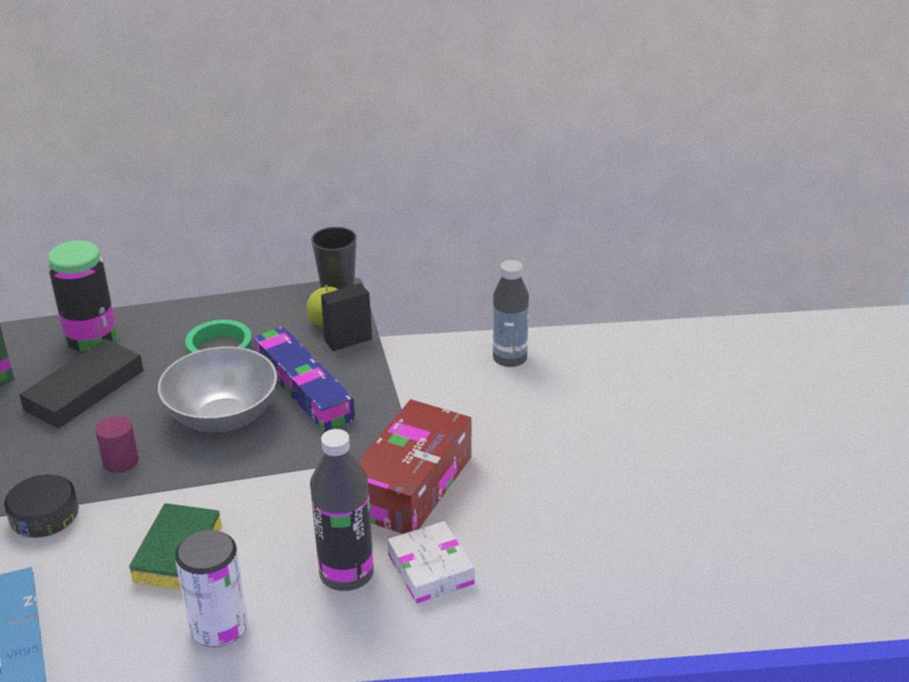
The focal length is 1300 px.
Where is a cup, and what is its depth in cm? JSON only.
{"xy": [335, 256], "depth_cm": 193.6}
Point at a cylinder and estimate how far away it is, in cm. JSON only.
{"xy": [116, 444], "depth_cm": 165.7}
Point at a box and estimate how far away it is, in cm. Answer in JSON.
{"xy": [430, 562], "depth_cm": 151.0}
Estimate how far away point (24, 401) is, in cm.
177.8
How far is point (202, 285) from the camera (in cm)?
226.8
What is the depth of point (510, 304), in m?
1.802
